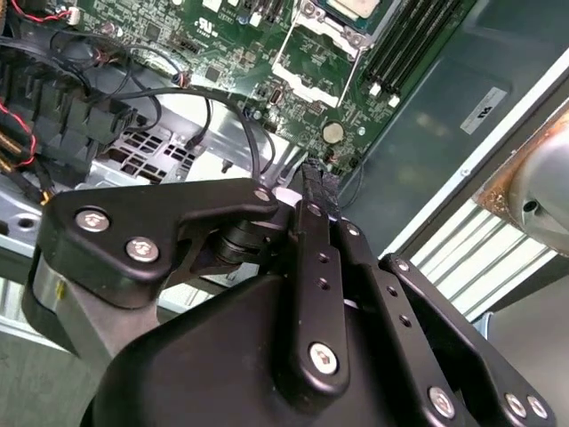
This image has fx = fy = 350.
[request] Please tell me the depth of point (146, 312) as seen from the camera.
[a] 2.8 in [b] 5.9 in
[reply] [a]
[request] Please tell me the depth of point (440, 218) as seen from the camera.
[a] 8.4 in [b] 5.3 in
[reply] [a]
[request] Please tell me the depth of point (76, 255) as seen from the camera.
[a] 12.2 in [b] 2.6 in [c] 4.4 in [d] 7.3 in
[reply] [b]
